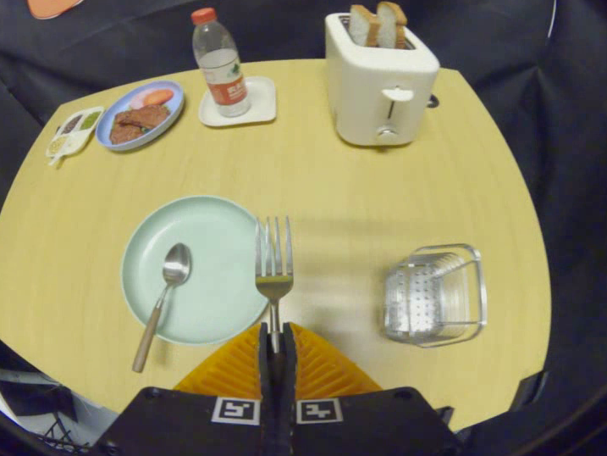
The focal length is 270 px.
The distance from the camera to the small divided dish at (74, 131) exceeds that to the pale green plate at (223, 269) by 10.4 cm.
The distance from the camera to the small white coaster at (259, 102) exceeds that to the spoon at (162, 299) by 15.3 cm.
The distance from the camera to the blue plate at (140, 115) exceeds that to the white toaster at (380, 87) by 14.3 cm.
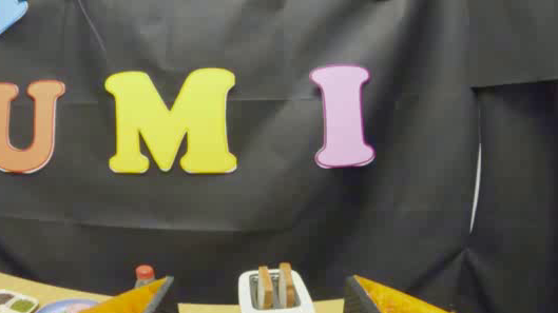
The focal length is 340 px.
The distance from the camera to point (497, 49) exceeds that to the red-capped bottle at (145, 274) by 19.7 cm.
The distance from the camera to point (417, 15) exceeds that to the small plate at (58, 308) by 25.0 cm.
